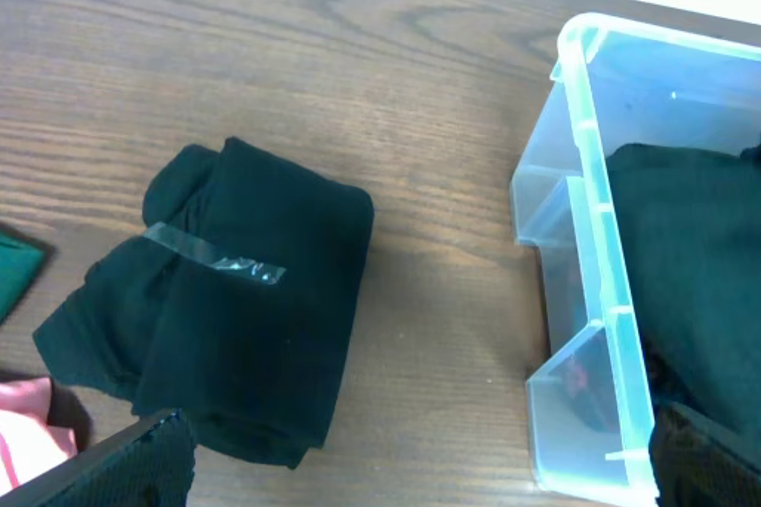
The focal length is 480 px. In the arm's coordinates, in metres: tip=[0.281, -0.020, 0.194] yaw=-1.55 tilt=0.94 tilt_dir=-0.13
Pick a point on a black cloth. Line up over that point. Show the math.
Black cloth: at (179, 335)
Spot straight below the gripper: (334, 478)
Gap right in the image ≈ -0.086 m
Gap up in the image ≈ 0.062 m
Image right, in the arm's axes = (cos(yaw), sin(yaw)) = (cos(-1.55), sin(-1.55)) = (0.021, -1.000)
Image up, in the arm's axes = (-sin(yaw), cos(yaw)) = (1.000, 0.021)
Move = gap right × image right + gap up × image up = -0.086 × (0.021, -1.000) + 0.062 × (1.000, 0.021) = (0.060, 0.087) m
Goal = tip + move = (0.281, -0.020) + (0.060, 0.087) = (0.341, 0.067) m
Length of the move = √(0.060² + 0.087²) = 0.106 m
Lined up to begin with (within 0.02 m)? 0.106 ≥ 0.02, so no
